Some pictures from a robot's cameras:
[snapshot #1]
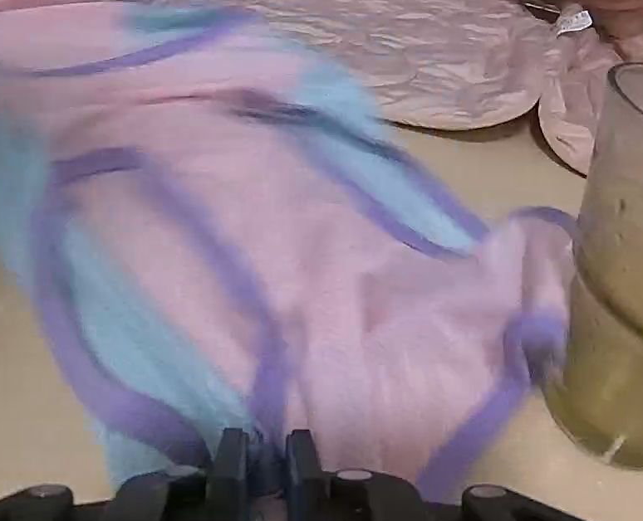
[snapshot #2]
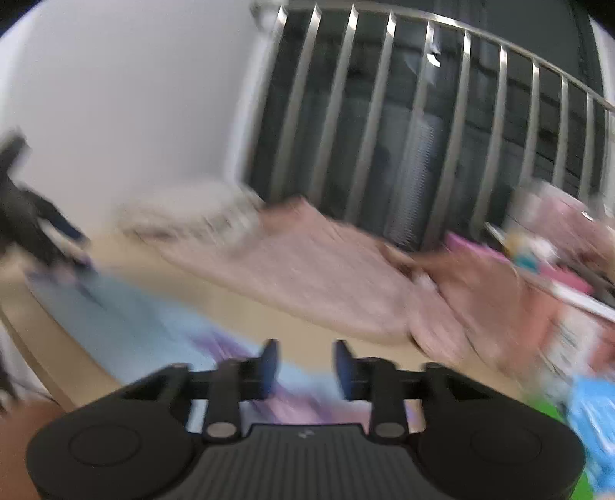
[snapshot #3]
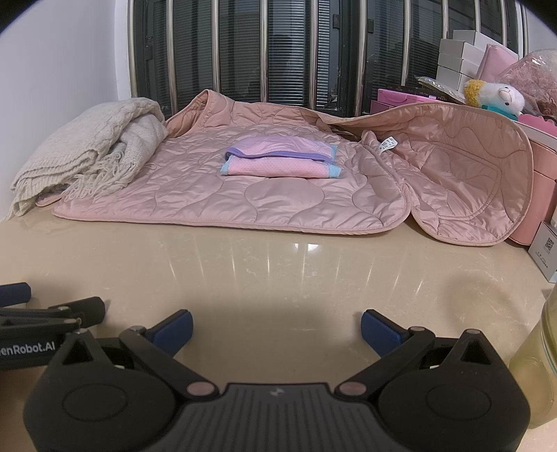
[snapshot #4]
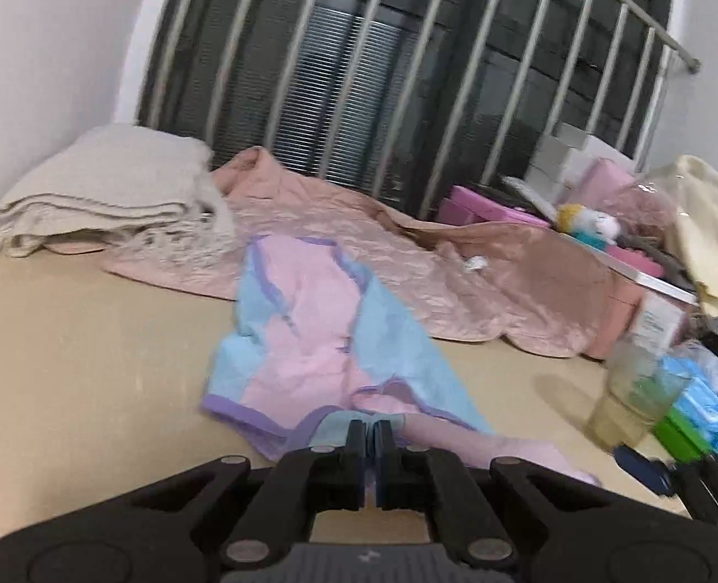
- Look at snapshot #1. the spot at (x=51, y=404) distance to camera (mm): 179
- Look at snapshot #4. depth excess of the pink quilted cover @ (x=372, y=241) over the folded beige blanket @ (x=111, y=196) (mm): 314
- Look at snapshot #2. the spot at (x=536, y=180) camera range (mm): 620
